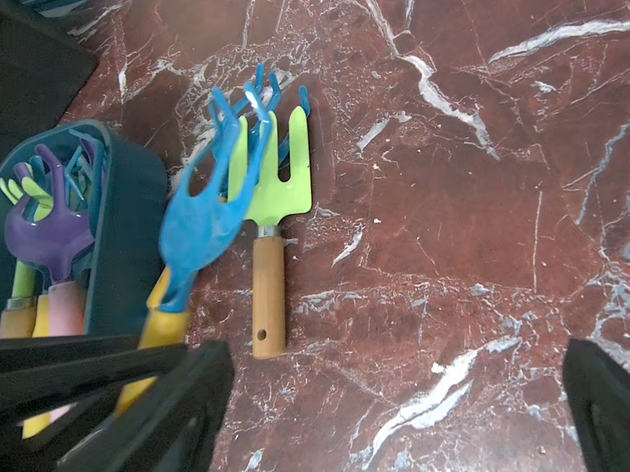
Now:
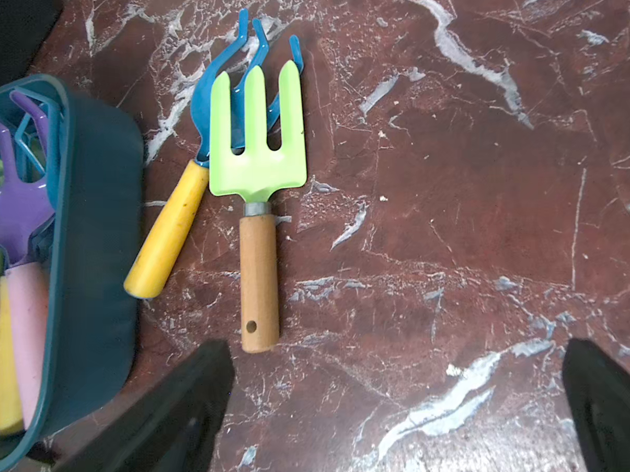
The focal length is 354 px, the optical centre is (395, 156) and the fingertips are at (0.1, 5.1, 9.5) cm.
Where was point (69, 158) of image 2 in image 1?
[109, 189]
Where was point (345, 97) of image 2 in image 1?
[345, 136]
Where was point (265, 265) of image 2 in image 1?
[274, 280]
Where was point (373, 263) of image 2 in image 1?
[368, 276]
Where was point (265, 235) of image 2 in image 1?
[275, 254]
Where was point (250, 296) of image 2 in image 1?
[260, 307]
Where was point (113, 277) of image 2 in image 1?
[139, 294]
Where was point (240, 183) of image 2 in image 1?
[254, 210]
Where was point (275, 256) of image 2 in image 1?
[283, 273]
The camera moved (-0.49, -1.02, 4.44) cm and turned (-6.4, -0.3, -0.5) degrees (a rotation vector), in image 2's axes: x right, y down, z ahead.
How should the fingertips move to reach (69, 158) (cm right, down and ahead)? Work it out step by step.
In image 1: (109, 189)
Lens distortion: small
Without the rotation = (109, 189) rotated by (6.4, 0.3, 0.5) degrees = (113, 147)
Parallax in x = 113 - 69 = 44 px
Pixels from centre = 113 - 395 = -282 px
Depth = (focal length × move right - pixels from centre × move ahead) / parallax = (354 × (-0.49) - (-282) × 4.44) / 44 = (-173.46 - (-1252.08)) / 44 = 1078.62 / 44 = 24.5 cm
Right of the camera = (x - centre x) × depth / focal length = (69 - 395) × 24.5 / 354 = -22.6 cm
Down from the camera = (y - centre y) × depth / focal length = (158 - 156) × 24.5 / 354 = 0.1 cm
Offset = (right, down, depth) - fingertips = (-22.6, 0.1, 24.5) - (0.1, 5.1, 9.5) = (-22.7, -5.0, 15.0) cm
Between the fingers? no
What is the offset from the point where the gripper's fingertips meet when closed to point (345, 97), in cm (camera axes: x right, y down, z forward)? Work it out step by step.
In image 1: (345, 136)
Lens distortion: small
Without the rotation = (345, 136) rotated by (6.4, 0.3, 0.5) degrees = (347, 96)
Parallax in x = 347 - 345 = 2 px, too small to triangulate
Depth ≈ 25.3 cm
Right of the camera ≈ -3.6 cm
Down from the camera ≈ -3.9 cm
Offset = (right, down, depth) - fingertips = (-3.6, -3.9, 25.3) - (0.1, 5.1, 9.5) = (-3.7, -9.0, 15.8) cm
Between the fingers? no
